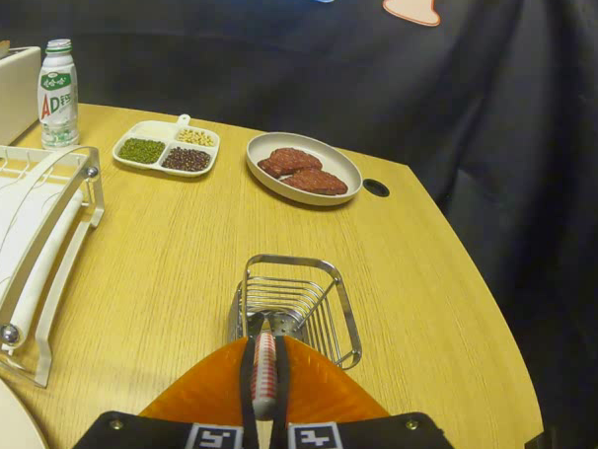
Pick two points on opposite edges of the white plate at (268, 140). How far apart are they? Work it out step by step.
Real size ≈ 20.0 cm
Opposite edges: (246, 152), (360, 186)
Size in the image = √((360 − 246)² + (186 − 152)²) = 119 px
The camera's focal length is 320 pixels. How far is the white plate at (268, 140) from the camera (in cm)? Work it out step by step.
Distance = focal length × real size / size in the image = 320 × 20.0 / 119 = 53.8 cm
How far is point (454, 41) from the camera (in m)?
0.66
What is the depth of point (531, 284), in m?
0.63
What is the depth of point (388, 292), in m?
0.35
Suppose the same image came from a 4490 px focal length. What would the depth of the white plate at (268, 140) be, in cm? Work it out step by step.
Distance = focal length × real size / size in the image = 4490 × 20.0 / 119 = 754.6 cm
